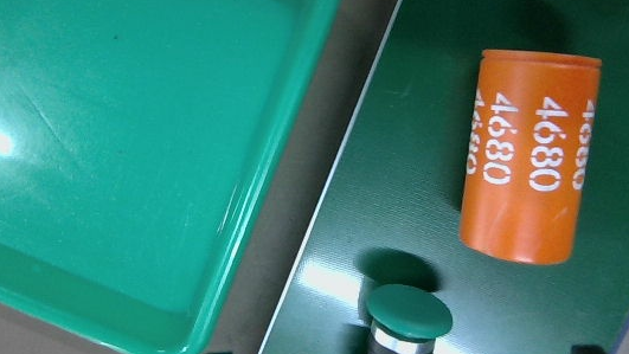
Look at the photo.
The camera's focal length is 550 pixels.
If you stood where the camera is, facing the same way, which way, left or right, would you turn your head to look straight at the green tray at x=154, y=17? left
Is it false that the green button at x=411, y=313 sits left of the photo's centre? yes
